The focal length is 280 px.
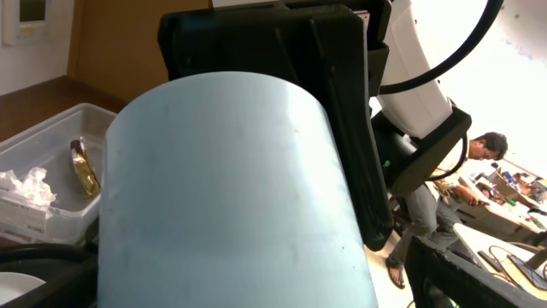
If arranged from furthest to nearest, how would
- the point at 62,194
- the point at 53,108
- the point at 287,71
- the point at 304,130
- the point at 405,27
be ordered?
the point at 53,108 → the point at 62,194 → the point at 405,27 → the point at 287,71 → the point at 304,130

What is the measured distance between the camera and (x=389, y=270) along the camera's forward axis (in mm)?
2127

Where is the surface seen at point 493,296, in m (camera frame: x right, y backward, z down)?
(0.049, -0.062, 0.032)

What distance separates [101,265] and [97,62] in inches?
40.76

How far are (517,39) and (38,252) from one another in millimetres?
3190

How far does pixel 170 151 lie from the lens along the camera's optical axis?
64 millimetres

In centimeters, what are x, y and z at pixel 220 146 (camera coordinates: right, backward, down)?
(-1.2, -6.3, -0.2)

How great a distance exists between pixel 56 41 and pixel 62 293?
39.65 inches

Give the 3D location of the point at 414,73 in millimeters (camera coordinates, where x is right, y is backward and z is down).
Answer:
(133, -260, -77)

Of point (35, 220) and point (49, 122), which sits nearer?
point (35, 220)

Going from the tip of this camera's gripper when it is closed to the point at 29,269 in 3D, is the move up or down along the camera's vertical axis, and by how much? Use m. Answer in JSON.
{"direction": "down", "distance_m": 0.144}

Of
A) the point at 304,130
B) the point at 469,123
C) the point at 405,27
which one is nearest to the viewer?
the point at 304,130

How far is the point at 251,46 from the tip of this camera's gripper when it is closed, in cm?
7.2

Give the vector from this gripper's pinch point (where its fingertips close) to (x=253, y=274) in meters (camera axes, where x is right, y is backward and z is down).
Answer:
(-0.003, 0.043, -0.011)

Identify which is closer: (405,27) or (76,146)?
(405,27)

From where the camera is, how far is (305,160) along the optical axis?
70 millimetres

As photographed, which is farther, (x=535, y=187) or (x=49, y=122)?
(x=535, y=187)

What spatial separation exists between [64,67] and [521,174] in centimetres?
343.3

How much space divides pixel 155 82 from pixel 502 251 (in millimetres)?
1741

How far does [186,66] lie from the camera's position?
105 millimetres

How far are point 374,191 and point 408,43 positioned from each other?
8.18 inches

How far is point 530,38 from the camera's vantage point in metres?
2.24

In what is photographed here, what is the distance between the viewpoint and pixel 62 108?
0.78 m

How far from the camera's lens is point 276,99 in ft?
0.24

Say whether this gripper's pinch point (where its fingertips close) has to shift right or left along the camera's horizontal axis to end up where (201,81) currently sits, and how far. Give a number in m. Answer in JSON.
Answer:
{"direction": "left", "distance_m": 0.017}

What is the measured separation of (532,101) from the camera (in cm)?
245.2

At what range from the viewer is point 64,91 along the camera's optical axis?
0.84 m
